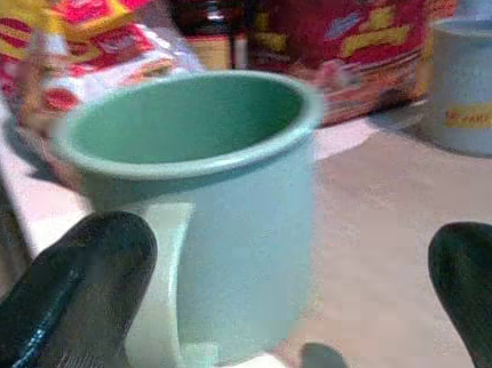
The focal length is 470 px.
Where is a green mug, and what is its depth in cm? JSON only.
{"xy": [223, 261], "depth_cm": 13.7}
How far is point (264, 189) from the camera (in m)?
0.132
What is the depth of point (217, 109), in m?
0.185
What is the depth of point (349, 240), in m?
0.236
